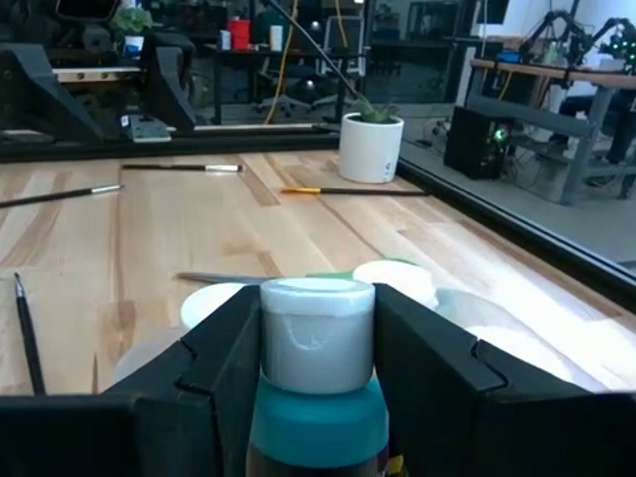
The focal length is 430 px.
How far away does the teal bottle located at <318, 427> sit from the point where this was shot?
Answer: 8.7 centimetres
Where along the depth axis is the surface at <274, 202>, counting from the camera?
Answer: 46.3 centimetres
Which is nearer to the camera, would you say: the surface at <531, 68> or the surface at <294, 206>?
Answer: The surface at <294, 206>
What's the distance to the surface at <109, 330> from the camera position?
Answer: 25.4 centimetres
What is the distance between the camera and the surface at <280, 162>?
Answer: 59.0 centimetres
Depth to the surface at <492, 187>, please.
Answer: 332.1 centimetres
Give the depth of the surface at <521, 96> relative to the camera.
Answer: 353.8 centimetres
